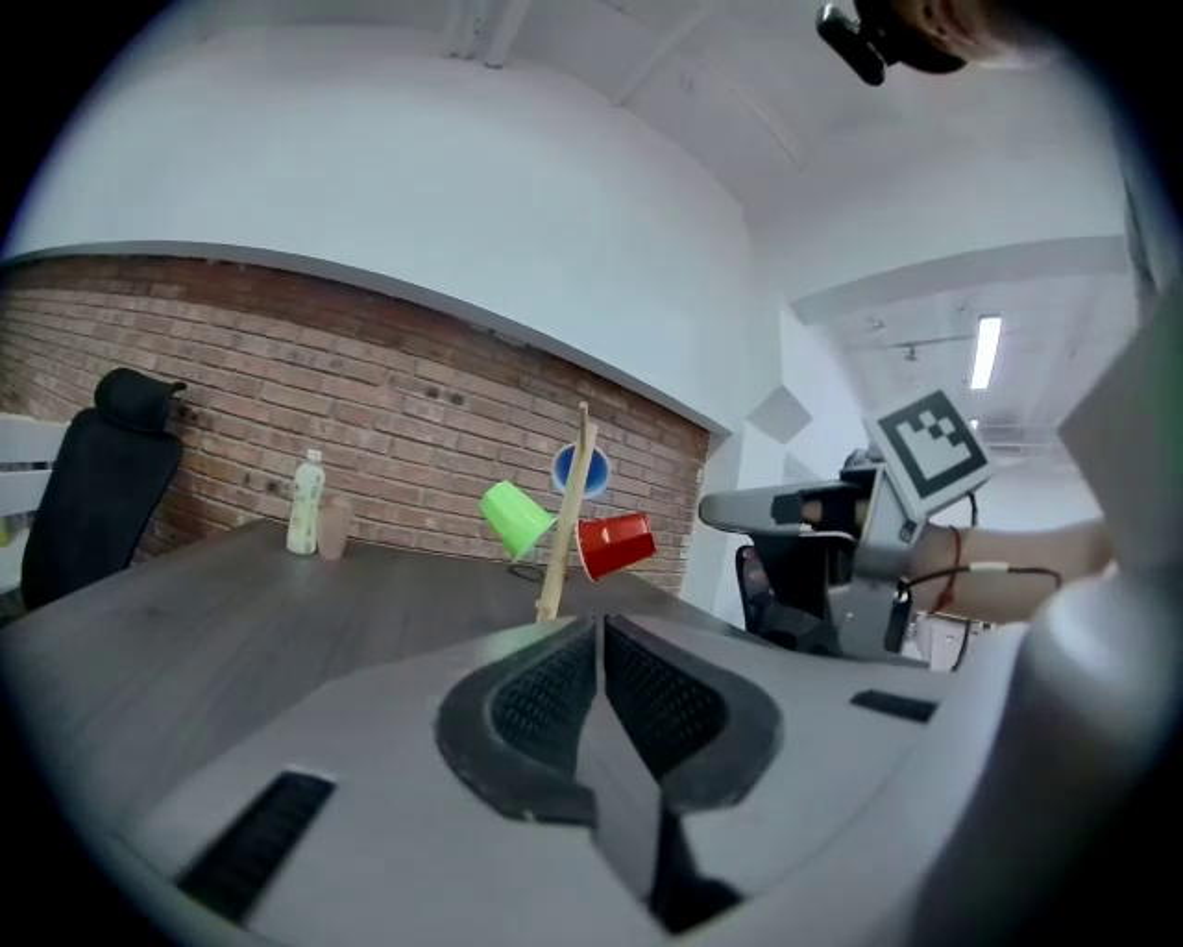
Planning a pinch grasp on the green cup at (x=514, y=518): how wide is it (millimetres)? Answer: 53
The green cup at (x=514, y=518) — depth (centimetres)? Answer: 29.3
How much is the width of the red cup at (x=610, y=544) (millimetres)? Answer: 56
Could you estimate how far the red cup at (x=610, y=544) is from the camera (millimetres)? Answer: 289
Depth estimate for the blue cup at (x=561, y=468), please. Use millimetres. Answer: 344
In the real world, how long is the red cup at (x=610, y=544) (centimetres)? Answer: 8.0
